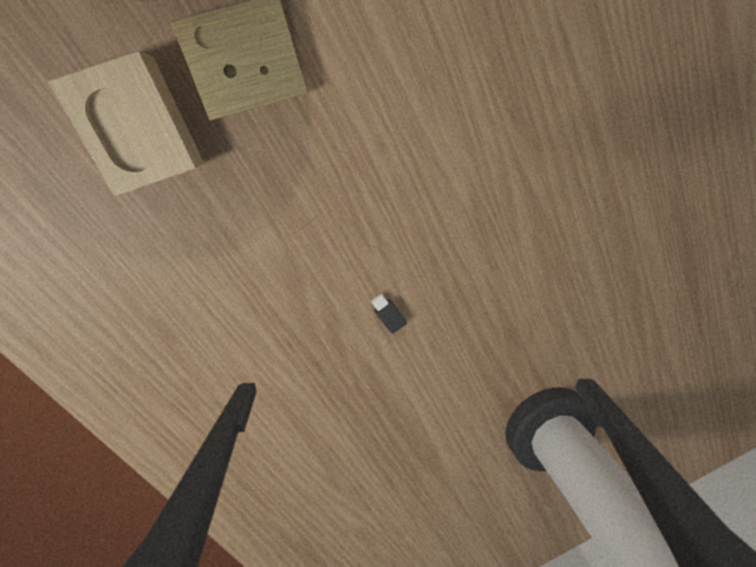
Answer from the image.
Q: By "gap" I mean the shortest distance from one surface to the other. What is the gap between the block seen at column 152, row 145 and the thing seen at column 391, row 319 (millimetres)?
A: 158
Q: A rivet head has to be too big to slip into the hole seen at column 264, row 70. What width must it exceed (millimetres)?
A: 5
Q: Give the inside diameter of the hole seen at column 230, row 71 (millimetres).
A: 8
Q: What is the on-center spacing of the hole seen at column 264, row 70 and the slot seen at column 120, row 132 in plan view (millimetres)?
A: 91
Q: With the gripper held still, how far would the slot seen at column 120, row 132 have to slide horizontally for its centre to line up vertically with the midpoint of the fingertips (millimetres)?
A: 149
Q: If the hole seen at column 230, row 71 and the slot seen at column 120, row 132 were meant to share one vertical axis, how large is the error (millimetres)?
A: 72
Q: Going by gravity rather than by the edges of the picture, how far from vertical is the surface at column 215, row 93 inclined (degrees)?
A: 90
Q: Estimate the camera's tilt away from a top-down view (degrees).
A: 24
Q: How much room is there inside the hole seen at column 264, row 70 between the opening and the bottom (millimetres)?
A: 10
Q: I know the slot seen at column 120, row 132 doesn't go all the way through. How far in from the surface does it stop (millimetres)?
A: 5
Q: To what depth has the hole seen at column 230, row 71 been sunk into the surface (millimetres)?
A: 13
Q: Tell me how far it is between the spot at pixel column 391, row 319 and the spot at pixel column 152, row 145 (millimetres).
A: 205
